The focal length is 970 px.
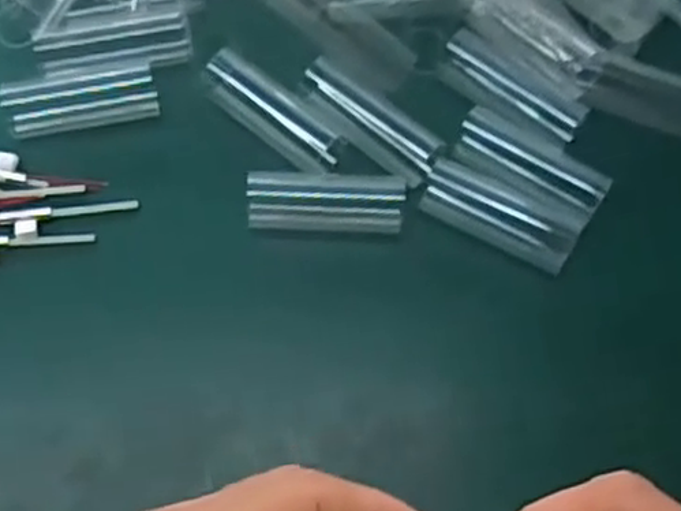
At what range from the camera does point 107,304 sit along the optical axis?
36.0 centimetres

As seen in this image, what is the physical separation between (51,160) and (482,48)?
17.2cm

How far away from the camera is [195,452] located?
1.122 ft

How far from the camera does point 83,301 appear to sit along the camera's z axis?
360 mm

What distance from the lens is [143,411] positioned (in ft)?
1.14

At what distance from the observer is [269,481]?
0.26 m

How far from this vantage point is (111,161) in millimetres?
379

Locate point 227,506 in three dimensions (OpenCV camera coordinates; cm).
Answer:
(-3.1, 6.9, 25.5)

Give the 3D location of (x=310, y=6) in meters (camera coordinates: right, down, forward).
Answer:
(-0.013, -0.093, 0.382)

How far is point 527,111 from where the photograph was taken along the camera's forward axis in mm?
386

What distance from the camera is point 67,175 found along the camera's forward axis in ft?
1.24

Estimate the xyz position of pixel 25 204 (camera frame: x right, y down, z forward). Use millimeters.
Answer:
(-123, -19, 371)

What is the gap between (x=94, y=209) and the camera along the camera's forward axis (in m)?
0.37
